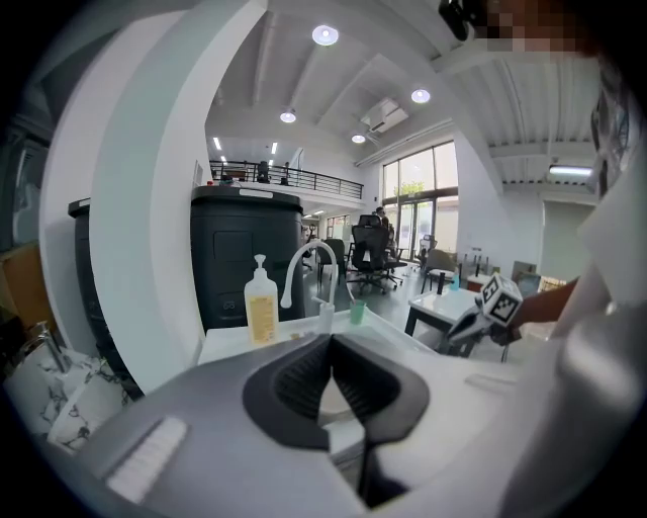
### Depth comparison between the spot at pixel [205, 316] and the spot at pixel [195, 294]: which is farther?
spot at pixel [205, 316]

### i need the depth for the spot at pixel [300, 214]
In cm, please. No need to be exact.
81

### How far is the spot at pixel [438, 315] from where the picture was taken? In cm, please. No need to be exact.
74

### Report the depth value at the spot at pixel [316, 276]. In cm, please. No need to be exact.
333

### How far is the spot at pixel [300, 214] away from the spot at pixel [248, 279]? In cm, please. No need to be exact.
43

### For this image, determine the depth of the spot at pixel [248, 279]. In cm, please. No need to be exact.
62

